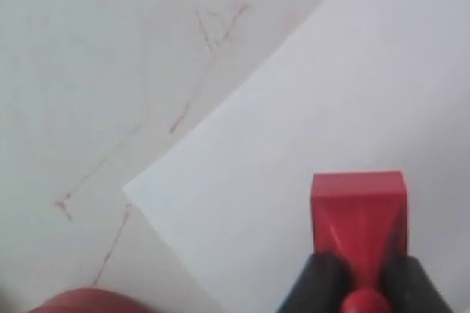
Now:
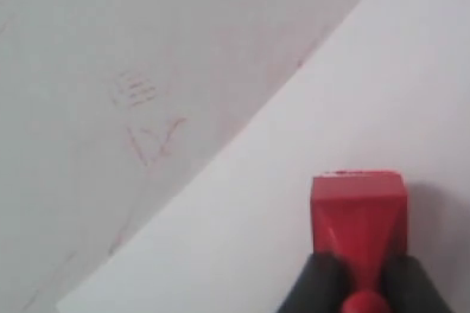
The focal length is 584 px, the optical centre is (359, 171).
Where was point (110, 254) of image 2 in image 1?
[171, 131]
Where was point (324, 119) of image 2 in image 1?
[385, 17]
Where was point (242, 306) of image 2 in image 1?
[291, 192]
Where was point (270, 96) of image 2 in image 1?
out of view
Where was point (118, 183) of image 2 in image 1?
[182, 63]
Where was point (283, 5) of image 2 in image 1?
out of view
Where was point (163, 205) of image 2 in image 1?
[223, 89]
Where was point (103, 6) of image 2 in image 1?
out of view
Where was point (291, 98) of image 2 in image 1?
out of view
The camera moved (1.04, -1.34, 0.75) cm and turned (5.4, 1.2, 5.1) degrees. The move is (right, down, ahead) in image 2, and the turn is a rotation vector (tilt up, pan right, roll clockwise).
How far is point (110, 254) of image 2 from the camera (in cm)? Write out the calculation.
Same point in image 1: (171, 131)
Lens distortion: small
Corrected for the turn = (171, 131) rotated by (-5.4, -1.2, -5.1) degrees = (157, 203)
Parallax in y = 203 - 254 = -51 px
Pixels from centre = 203 - 171 = 32 px
Depth = (focal length * move down - pixels from centre * move ahead) / parallax = (584 * (-1.34) - 32 * 0.75) / (-51) = (-782.56 - 24) / (-51) = -806.56 / (-51) = 15.8 cm
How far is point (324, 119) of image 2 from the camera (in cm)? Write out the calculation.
Same point in image 1: (385, 17)
Lens distortion: small
Corrected for the turn = (385, 17) rotated by (-5.4, -1.2, -5.1) degrees = (361, 73)
Parallax in y = 73 - 119 = -46 px
Pixels from centre = 73 - 171 = -98 px
Depth = (focal length * move down - pixels from centre * move ahead) / parallax = (584 * (-1.34) - (-98) * 0.75) / (-46) = (-782.56 - (-73.5)) / (-46) = -709.06 / (-46) = 15.4 cm
